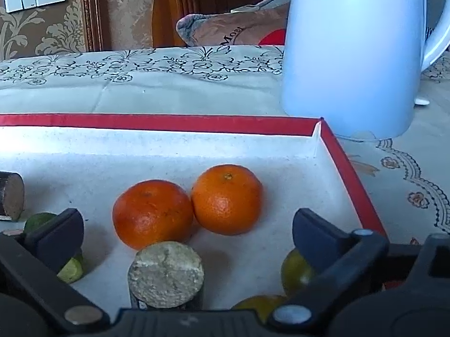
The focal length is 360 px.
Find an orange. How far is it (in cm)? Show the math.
Location: (226, 195)
Opposite edges: (190, 197), (262, 201)
Size in the image = √((262 − 190)² + (201 − 197)²) = 72 px
Physical size ≈ 4.0 cm
Depth = focal length × physical size ÷ size in the image = 360 × 4.0 ÷ 72 = 20.0 cm
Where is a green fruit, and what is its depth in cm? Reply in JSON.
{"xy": [298, 273], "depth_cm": 13.8}
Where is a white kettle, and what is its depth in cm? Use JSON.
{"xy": [356, 53], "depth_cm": 28.4}
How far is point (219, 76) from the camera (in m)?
0.45
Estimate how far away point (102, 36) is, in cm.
105.2
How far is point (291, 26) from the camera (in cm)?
33.2
